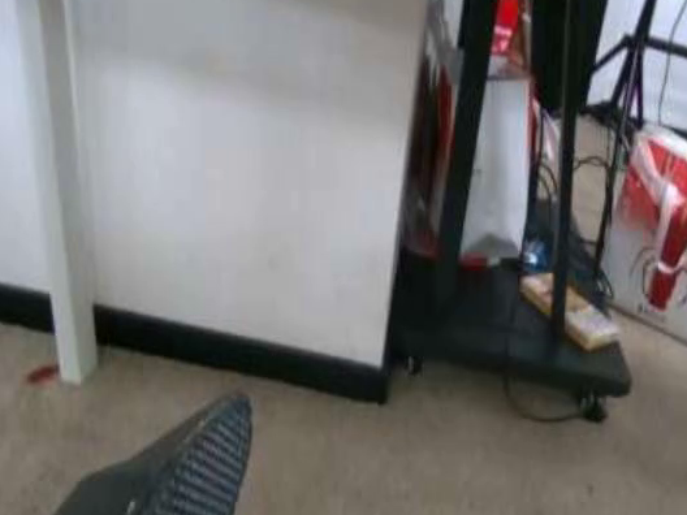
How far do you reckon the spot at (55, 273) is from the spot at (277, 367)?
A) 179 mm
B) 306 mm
B) 306 mm
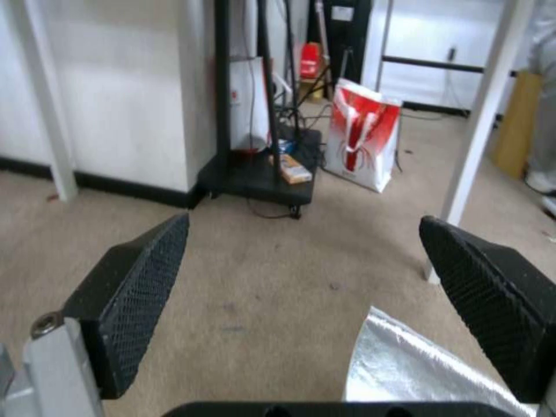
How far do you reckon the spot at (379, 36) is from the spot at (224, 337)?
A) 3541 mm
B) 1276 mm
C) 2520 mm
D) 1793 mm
C) 2520 mm
